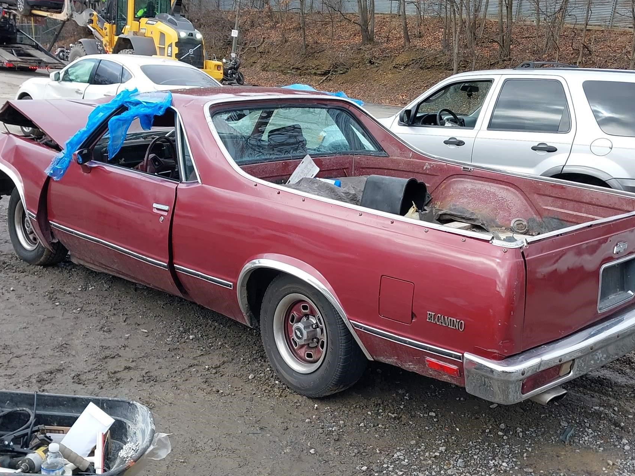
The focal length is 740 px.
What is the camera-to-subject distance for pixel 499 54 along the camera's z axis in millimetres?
22630

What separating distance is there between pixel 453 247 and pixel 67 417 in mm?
1854

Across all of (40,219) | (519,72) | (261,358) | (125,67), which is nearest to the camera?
(261,358)

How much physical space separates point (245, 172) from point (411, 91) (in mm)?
19179

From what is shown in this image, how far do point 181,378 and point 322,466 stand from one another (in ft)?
4.15

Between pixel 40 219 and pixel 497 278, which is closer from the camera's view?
pixel 497 278

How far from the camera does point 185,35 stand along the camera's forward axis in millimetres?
21612

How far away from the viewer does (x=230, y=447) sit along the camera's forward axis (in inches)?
152

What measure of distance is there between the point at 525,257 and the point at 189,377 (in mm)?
2289

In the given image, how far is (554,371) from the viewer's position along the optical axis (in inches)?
137

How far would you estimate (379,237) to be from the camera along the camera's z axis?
3.70 metres

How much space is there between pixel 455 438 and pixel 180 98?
2873mm

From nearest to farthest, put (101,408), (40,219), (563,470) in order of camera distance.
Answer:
(101,408) < (563,470) < (40,219)

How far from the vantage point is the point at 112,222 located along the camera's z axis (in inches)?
204

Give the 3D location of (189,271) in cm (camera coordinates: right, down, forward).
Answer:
(-81, 21, 471)

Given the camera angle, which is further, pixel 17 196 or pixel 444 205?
pixel 17 196

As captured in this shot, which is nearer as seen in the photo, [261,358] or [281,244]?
[281,244]

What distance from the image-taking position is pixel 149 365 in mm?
4743

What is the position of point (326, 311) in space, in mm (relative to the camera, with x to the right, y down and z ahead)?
(49, 399, 4026)

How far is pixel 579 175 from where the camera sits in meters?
6.91

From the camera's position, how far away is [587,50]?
2121 cm

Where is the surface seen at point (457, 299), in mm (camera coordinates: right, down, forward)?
(643, 283, 3384)

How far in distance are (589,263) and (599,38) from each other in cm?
2118
